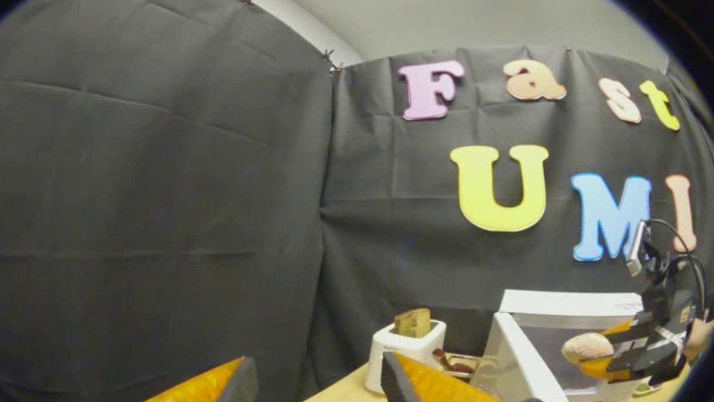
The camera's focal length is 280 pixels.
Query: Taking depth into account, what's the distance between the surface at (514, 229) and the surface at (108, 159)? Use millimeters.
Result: 1163 mm or so.
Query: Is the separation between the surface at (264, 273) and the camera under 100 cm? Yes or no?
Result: yes
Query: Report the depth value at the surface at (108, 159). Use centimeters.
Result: It's roughly 45.3 cm from the lens.
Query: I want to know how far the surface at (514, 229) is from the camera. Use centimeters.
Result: Approximately 80.7 cm.
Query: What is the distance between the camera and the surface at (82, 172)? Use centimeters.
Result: It's roughly 39.2 cm from the lens.
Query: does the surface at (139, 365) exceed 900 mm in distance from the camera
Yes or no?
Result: no
